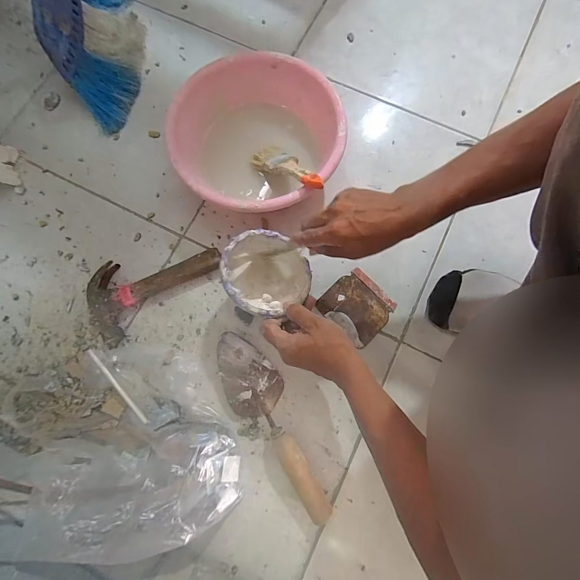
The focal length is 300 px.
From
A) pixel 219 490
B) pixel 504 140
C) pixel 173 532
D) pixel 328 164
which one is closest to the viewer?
pixel 504 140

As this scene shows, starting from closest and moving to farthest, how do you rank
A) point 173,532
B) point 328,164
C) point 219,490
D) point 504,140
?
point 504,140 < point 173,532 < point 219,490 < point 328,164

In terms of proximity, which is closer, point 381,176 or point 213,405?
point 213,405

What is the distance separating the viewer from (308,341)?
14.17 inches

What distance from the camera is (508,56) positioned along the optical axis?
0.58m

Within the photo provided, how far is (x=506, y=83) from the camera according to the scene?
0.57 metres

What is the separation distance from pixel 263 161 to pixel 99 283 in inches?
13.02

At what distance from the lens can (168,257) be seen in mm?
508

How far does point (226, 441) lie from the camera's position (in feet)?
1.37

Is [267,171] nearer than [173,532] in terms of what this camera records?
No

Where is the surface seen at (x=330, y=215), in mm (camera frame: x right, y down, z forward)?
(47, -86, 346)

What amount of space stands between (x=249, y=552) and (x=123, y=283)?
0.45 metres

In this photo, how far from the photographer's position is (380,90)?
572 millimetres

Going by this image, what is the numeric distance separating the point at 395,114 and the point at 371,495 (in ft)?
2.12

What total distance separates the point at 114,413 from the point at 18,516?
13.5 cm

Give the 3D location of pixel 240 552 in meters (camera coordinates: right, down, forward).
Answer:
(-0.070, 0.370, 0.419)

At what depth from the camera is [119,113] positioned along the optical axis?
0.55 m

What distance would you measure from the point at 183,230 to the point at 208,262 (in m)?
0.09

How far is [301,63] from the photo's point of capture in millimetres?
483

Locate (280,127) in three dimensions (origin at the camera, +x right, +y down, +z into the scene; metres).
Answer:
(-0.017, -0.286, 0.523)

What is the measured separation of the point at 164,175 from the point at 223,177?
0.12 m

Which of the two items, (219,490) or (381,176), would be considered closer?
(219,490)

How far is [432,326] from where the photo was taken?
0.48 meters
